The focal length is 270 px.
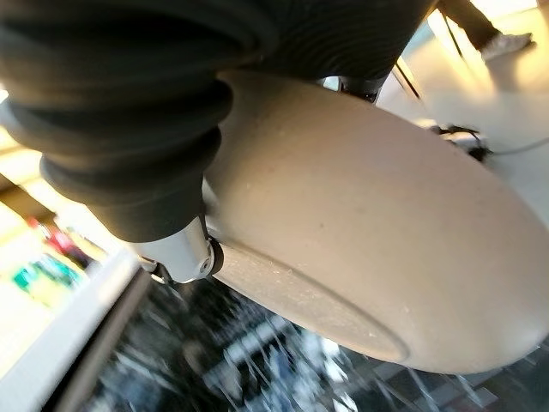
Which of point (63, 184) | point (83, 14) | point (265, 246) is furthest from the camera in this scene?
point (265, 246)

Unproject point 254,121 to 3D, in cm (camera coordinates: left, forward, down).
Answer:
(0.2, 7.3, -2.6)

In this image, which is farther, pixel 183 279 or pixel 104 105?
pixel 183 279

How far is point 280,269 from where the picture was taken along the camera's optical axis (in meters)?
0.094

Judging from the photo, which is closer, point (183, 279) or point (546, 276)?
point (546, 276)

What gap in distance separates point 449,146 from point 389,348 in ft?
0.316

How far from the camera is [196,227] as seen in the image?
0.092m

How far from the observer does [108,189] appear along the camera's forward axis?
2.41 inches

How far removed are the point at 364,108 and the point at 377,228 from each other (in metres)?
0.032

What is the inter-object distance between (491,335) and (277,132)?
98 mm

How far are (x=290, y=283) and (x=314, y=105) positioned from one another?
7.2cm

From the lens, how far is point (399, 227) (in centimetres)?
7.4

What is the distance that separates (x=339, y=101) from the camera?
0.216 ft

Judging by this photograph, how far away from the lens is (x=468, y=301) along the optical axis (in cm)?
8.2

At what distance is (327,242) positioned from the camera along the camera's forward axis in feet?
0.262

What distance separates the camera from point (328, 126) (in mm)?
69

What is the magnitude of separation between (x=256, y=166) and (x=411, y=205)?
4.3 centimetres

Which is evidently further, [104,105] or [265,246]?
[265,246]

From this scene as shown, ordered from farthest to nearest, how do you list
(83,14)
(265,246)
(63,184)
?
(265,246), (63,184), (83,14)

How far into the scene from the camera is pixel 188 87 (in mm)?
53

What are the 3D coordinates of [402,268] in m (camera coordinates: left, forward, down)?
(-0.041, 0.078, 0.014)

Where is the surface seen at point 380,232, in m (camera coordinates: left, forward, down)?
(-0.033, 0.075, 0.004)

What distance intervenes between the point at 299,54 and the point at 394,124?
0.108ft
